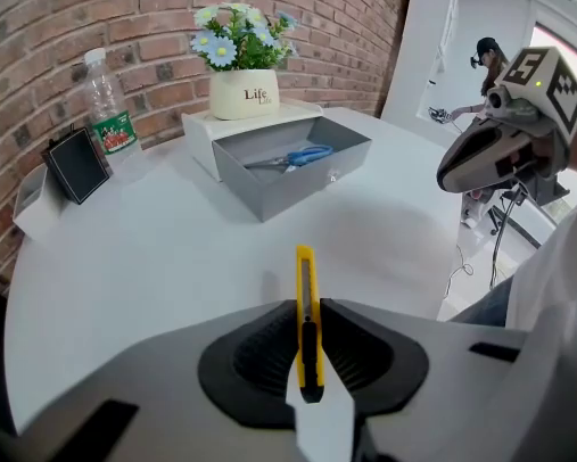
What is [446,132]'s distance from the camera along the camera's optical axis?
75.8 centimetres

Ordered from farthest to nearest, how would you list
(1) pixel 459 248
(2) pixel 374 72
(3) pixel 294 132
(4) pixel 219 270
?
(1) pixel 459 248
(2) pixel 374 72
(3) pixel 294 132
(4) pixel 219 270

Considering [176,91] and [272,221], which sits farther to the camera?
[176,91]

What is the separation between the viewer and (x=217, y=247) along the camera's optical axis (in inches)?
7.66

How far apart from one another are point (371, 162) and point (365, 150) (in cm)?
8.4

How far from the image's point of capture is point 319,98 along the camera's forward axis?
2.115 feet

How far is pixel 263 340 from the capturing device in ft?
0.24

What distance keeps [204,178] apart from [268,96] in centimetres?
18.1

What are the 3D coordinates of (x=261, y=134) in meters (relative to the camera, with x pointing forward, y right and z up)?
(0.279, -0.051, 0.171)

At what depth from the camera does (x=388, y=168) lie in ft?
1.11

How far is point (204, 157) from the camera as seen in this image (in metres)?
0.26

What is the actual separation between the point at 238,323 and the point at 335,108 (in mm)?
884

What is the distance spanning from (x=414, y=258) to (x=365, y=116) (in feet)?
2.40

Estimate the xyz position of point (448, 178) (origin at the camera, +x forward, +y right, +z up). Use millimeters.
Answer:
(125, 160, 50)

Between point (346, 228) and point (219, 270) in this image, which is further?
point (346, 228)

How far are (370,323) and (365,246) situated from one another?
0.496 feet

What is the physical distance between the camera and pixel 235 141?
25.5cm

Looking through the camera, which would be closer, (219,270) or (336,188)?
(219,270)

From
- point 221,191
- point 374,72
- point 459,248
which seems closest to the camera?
point 221,191

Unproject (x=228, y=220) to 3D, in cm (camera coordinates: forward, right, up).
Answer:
(22.0, -7.9, 1.3)

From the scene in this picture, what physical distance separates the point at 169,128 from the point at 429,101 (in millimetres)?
1617

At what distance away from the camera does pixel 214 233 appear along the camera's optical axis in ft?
0.68

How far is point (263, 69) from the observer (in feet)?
0.69
